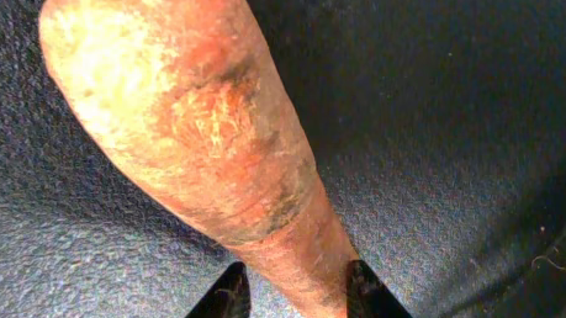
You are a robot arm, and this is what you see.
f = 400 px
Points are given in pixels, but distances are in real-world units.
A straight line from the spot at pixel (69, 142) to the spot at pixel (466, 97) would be 10 cm long.
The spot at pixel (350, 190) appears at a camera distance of 11 cm.
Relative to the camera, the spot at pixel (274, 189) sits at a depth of 8 cm.
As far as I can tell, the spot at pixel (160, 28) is 6 cm from the camera.
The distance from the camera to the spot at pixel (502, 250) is 16 cm.
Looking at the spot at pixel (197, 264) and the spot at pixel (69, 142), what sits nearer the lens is the spot at pixel (69, 142).
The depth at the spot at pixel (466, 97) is 12 cm.
